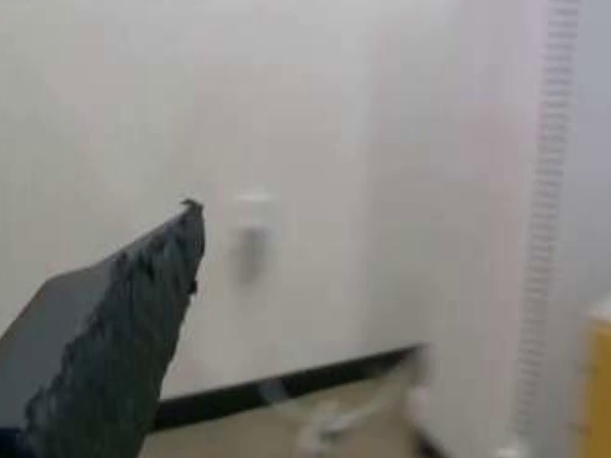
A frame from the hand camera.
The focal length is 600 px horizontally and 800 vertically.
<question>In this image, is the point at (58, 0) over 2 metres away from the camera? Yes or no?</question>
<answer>no</answer>
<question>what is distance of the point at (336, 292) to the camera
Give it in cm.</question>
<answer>144.9 centimetres from the camera.</answer>
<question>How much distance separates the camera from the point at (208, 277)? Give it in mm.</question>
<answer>Around 1313 millimetres.</answer>
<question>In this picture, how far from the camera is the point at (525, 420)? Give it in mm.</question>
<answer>958 millimetres.</answer>
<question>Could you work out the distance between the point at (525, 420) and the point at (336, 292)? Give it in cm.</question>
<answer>Roughly 58.3 centimetres.</answer>
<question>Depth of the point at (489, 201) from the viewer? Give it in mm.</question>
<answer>990 millimetres or so.</answer>
